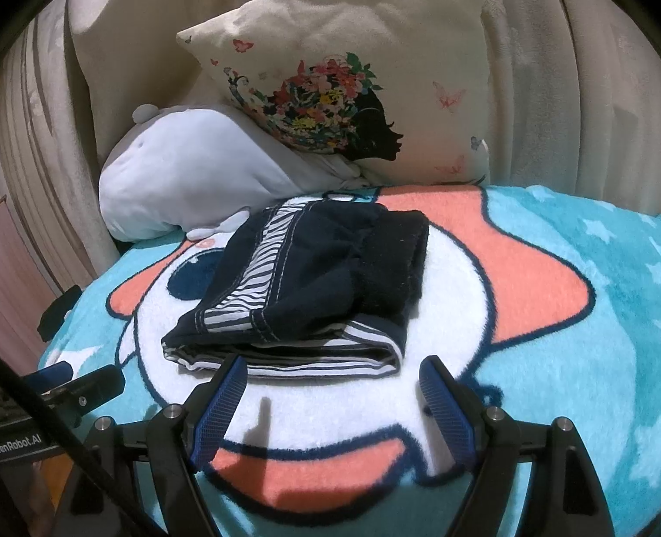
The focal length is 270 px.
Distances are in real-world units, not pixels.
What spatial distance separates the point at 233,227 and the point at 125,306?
0.173 metres

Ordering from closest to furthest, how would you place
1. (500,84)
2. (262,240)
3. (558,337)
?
(558,337) → (262,240) → (500,84)

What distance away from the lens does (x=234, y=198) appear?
1.071 feet

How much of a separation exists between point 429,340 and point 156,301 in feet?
0.851

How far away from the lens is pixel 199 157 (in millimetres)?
289

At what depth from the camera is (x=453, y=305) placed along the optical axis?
6.67 inches

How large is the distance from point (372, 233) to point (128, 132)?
0.465 m

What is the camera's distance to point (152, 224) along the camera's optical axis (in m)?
0.341

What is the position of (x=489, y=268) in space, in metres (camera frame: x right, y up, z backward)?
(0.129, 0.002, -0.191)

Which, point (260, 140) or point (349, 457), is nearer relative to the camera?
point (349, 457)

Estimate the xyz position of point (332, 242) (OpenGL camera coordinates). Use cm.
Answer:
(0.1, 1.6, -17.0)

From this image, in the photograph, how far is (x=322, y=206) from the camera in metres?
0.202

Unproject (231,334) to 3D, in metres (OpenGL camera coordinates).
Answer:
(-0.052, -0.034, -0.130)

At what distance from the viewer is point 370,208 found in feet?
0.639

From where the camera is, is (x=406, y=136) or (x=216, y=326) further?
(x=406, y=136)

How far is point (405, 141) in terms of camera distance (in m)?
0.278

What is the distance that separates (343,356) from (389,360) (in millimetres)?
25

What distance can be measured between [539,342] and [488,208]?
0.586ft

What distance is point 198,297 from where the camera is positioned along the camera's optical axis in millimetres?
231

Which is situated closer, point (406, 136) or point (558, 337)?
point (558, 337)

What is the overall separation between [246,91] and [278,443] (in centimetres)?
35.7

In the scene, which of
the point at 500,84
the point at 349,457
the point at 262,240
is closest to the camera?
the point at 349,457

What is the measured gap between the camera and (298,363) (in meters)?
0.143
